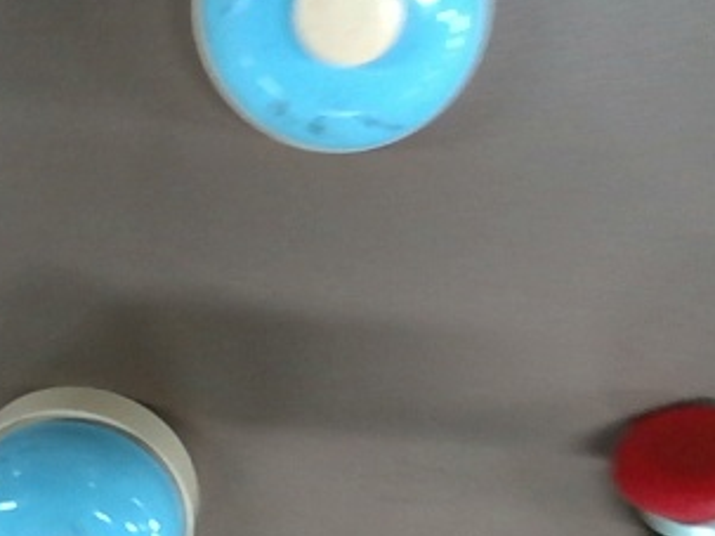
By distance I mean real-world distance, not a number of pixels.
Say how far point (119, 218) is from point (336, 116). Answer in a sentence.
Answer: It comes to 69 millimetres.
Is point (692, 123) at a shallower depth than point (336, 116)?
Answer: no
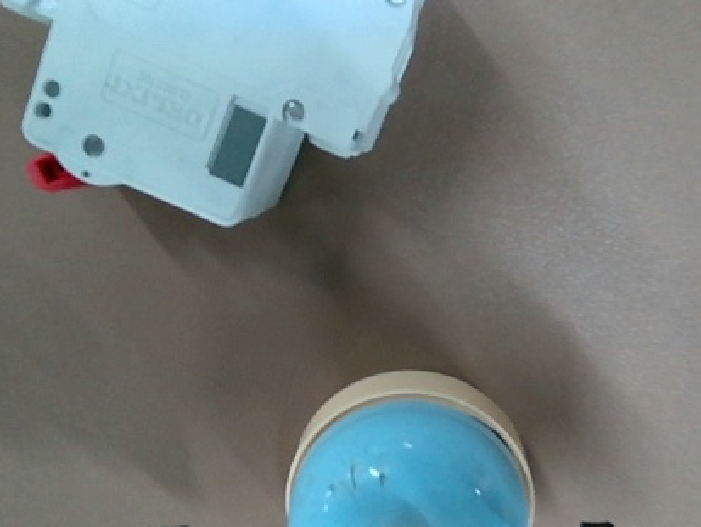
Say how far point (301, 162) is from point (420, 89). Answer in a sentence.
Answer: It comes to 34 millimetres.
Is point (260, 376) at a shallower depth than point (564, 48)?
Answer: no
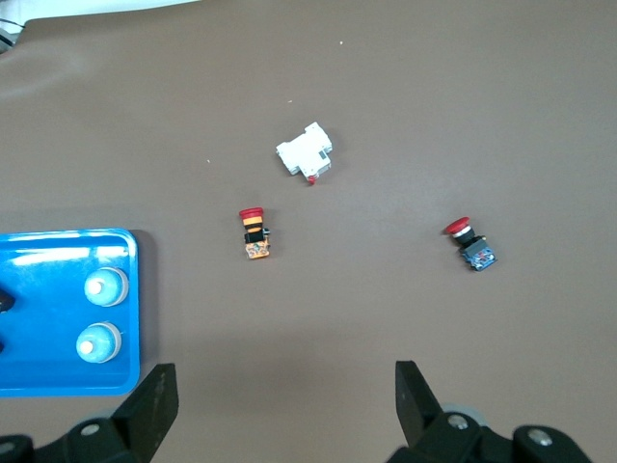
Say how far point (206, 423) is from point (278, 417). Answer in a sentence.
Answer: It comes to 117 millimetres.
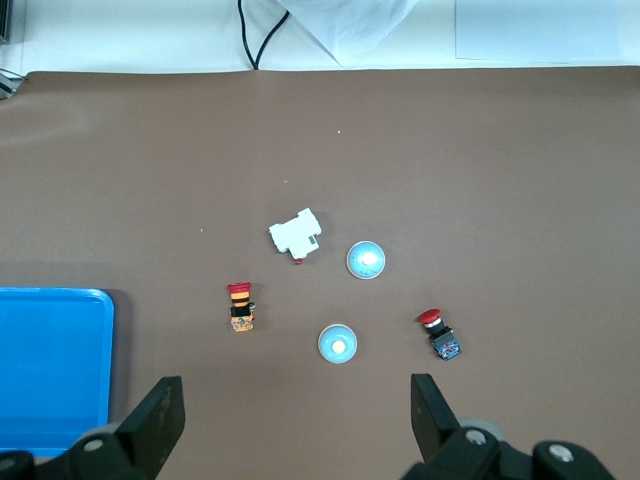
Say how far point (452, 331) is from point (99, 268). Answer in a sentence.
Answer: It comes to 610 millimetres.
